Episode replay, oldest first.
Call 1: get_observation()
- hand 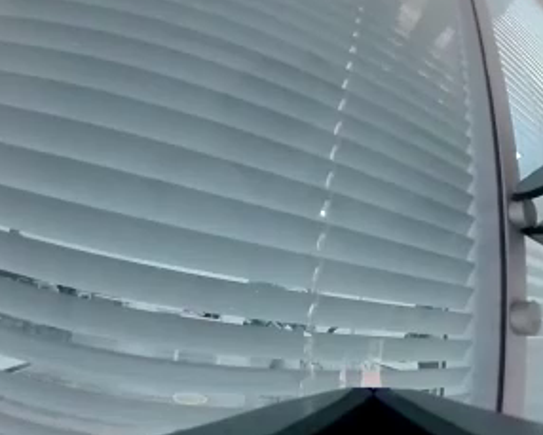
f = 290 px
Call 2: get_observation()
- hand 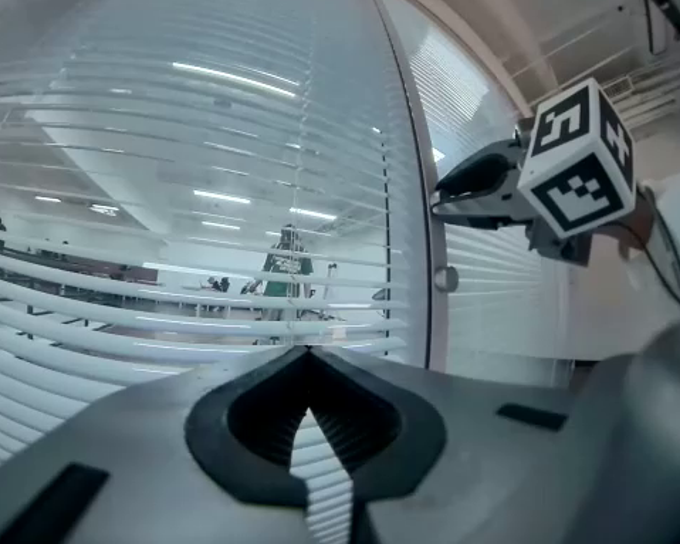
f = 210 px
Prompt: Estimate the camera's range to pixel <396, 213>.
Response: 10 inches.

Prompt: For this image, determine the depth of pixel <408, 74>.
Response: 11 inches.

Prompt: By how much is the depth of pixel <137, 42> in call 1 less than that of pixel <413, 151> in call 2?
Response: 3 inches.

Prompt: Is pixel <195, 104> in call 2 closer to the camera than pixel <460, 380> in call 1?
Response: Yes.

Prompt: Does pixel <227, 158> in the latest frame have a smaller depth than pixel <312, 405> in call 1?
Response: No.

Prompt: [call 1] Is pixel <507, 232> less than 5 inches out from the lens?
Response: No.

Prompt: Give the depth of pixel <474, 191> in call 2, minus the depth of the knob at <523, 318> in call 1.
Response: 3 inches.

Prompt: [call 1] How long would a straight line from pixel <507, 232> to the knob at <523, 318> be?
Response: 3 inches.

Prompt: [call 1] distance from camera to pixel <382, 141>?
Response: 9 inches.

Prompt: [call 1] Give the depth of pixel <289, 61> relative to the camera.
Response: 9 inches.

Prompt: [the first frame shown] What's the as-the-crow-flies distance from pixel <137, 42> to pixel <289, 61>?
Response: 4 inches.

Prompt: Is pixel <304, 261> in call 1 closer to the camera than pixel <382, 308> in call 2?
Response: Yes.

